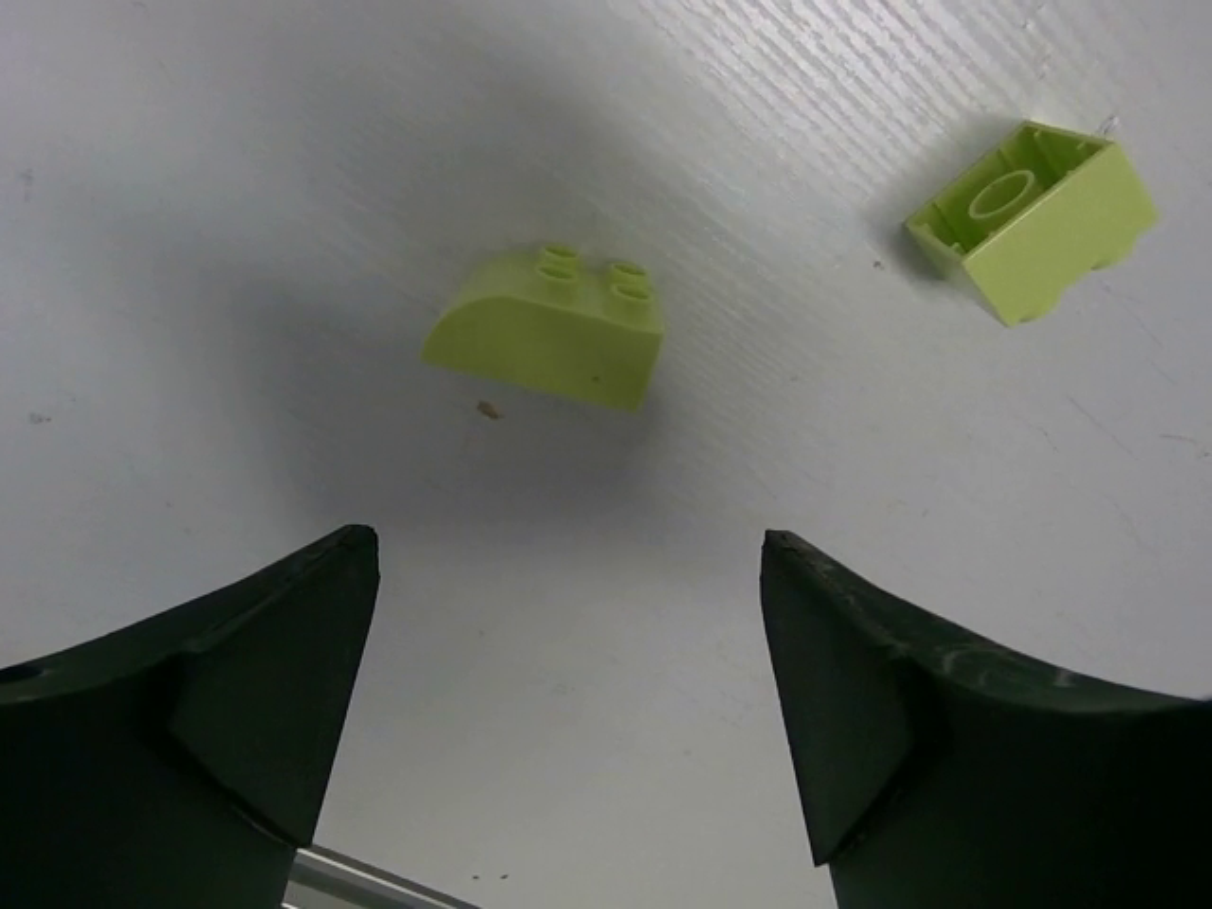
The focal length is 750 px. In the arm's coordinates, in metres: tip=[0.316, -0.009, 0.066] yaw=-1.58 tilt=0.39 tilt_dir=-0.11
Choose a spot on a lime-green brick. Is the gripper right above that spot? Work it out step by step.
Lime-green brick: at (1053, 207)
Where the gripper would land: (565, 428)
Gap right in the picture ≈ 0.091 m
Gap up in the picture ≈ 0.062 m
Picture right, in the arm's axes = (cos(yaw), sin(yaw)) = (cos(-1.58), sin(-1.58)) = (-0.009, -1.000)
Picture up, in the arm's axes = (-sin(yaw), cos(yaw)) = (1.000, -0.009)
Move = gap right × picture right + gap up × picture up = 0.091 × (-0.009, -1.000) + 0.062 × (1.000, -0.009) = (0.061, -0.092) m
New position = tip + move = (0.316, -0.009) + (0.061, -0.092) = (0.377, -0.101) m
Distance to move = √(0.061² + (-0.092)²) = 0.110 m
Lined up (within 0.02 m)? 0.110 ≥ 0.02, so no
